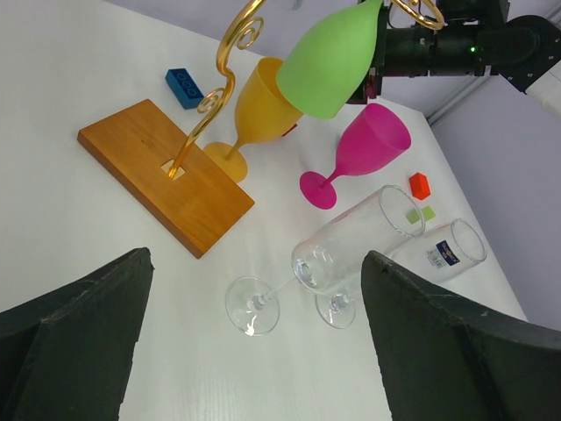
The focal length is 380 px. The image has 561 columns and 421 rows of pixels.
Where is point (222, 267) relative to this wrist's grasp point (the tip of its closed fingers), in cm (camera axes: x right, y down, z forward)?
(-6.2, 5.2, 32.1)

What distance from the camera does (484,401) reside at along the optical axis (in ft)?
0.233

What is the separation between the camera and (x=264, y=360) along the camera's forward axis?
0.440 m

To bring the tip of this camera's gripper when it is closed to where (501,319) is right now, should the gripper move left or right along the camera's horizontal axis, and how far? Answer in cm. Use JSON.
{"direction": "right", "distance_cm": 6.0}

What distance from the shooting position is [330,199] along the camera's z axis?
0.648m

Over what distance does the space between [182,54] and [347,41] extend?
14.84 inches

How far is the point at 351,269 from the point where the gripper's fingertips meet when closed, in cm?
19.9

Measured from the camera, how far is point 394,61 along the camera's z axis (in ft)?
1.503

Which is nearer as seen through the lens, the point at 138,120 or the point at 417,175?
the point at 138,120

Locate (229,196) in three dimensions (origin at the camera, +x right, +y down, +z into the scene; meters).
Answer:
(-0.070, -0.018, 0.508)

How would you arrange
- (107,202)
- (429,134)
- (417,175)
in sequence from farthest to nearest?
(429,134) → (417,175) → (107,202)

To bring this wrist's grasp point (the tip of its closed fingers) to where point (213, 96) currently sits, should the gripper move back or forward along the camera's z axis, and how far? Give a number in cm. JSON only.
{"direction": "forward", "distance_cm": 24.7}

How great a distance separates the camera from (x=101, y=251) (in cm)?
39.8

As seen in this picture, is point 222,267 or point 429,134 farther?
point 429,134

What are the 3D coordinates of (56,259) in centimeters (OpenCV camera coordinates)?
(-22.9, 5.0, 37.0)

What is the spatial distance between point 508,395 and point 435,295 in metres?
0.037

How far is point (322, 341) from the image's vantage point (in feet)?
1.631

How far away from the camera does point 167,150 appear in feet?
1.612

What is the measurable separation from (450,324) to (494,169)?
991 millimetres

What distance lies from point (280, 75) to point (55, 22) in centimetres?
37.1

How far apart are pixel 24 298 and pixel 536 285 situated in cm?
94.3

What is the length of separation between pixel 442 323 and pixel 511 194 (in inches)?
37.86

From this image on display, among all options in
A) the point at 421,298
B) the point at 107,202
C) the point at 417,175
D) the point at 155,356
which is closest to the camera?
the point at 421,298

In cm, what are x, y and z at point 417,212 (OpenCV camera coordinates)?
(10.8, 0.2, 30.9)

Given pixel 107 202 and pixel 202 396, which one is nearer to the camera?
pixel 202 396

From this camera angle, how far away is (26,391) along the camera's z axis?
0.218 feet

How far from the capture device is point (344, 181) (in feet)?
2.293
